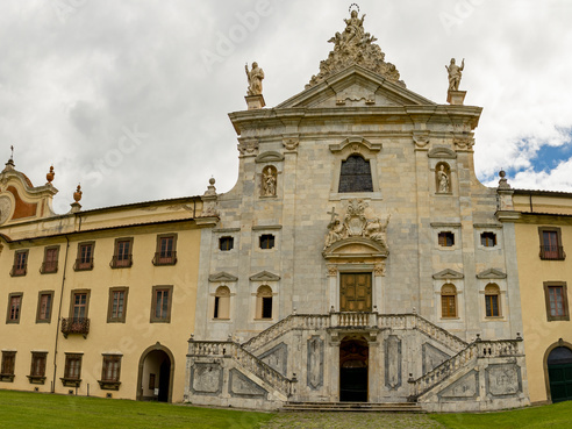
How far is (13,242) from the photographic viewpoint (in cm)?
4268

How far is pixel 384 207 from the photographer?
109 feet

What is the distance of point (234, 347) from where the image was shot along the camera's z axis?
2903cm

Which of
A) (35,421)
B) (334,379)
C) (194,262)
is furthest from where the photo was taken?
(194,262)

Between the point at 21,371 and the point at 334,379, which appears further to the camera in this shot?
the point at 21,371

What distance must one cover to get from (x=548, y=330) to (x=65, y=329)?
27128 mm

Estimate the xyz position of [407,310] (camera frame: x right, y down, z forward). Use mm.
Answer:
(6312, 5012, 31010)

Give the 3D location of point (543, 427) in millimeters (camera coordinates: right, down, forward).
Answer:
(8517, 7088, 19126)

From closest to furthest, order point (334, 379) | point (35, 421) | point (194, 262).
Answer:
point (35, 421)
point (334, 379)
point (194, 262)

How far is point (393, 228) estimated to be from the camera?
32544 mm

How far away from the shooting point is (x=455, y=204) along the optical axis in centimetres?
3269

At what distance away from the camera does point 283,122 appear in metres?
36.0

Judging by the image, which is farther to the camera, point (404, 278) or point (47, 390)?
point (47, 390)

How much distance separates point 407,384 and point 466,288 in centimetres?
613

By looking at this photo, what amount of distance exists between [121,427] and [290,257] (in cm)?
1463

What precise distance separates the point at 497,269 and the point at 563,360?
580 centimetres

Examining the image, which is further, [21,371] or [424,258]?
[21,371]

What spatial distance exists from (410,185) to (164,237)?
14.5 meters

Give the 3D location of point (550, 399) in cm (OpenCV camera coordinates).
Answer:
(1321, 930, 2883)

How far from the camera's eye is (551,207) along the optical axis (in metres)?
32.5

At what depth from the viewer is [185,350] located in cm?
3389

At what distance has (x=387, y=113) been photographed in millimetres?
34258

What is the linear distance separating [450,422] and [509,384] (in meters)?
4.83
